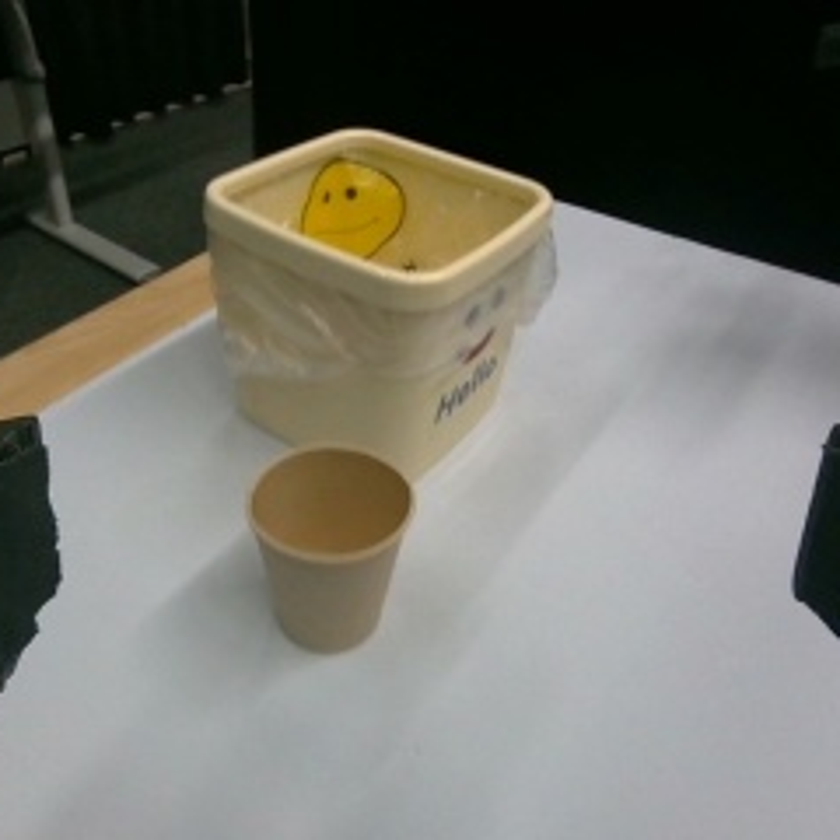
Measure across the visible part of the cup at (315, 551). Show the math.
Actual size ≈ 9.4 cm
Edge pixels: (290, 636), (348, 448)
Size in the image = √((348 − 290)² + (636 − 448)²) = 197 px
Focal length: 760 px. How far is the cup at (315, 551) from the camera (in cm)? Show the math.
Depth = focal length × actual size ÷ size in the image = 760 × 9.4 ÷ 197 = 36.3 cm
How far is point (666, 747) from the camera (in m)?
0.34
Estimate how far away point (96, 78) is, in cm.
258.1
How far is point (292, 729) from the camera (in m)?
0.34
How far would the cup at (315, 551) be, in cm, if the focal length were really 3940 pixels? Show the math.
Depth = focal length × actual size ÷ size in the image = 3940 × 9.4 ÷ 197 = 188.0 cm
